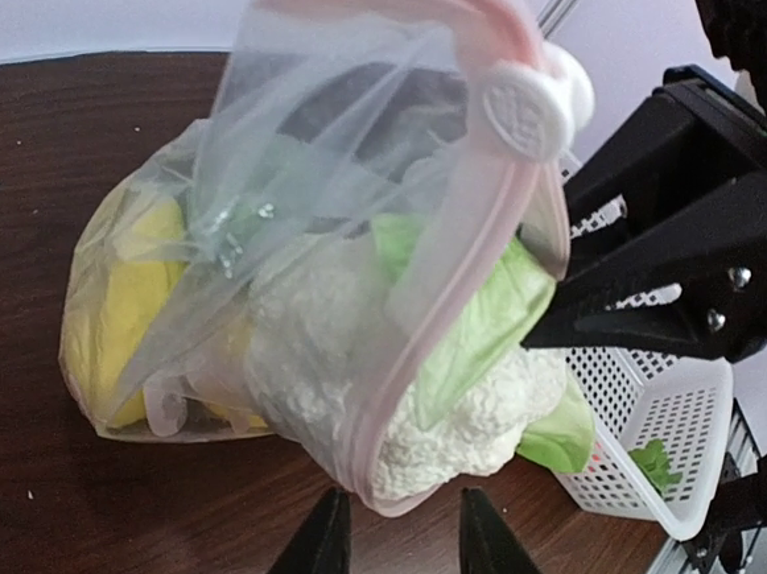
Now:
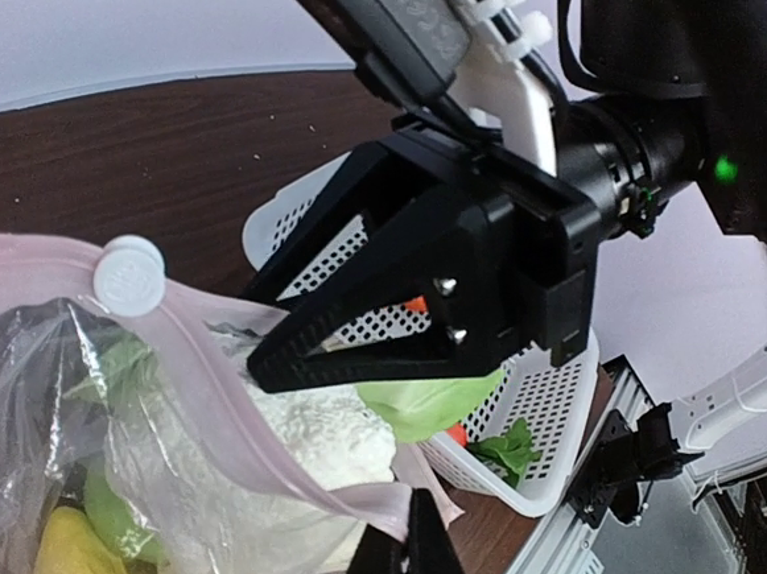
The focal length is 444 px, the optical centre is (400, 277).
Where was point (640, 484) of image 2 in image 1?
[745, 535]
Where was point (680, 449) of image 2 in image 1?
out of view
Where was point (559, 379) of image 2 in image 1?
[692, 403]
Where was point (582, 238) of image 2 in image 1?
moved
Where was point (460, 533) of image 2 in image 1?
[579, 562]
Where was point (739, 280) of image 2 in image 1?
out of view
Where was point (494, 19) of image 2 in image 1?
out of view
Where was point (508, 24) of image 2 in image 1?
out of view
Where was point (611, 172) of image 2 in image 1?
out of view
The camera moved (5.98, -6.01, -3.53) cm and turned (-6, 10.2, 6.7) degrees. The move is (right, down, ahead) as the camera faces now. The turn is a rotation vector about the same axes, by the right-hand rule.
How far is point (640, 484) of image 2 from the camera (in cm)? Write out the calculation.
In image 1: (745, 535)
Lens distortion: too large to triangulate
Depth by eye ~ 54.6 cm
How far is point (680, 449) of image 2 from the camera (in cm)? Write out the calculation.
In image 1: out of view, so can't triangulate
Depth by eye ~ 40.7 cm
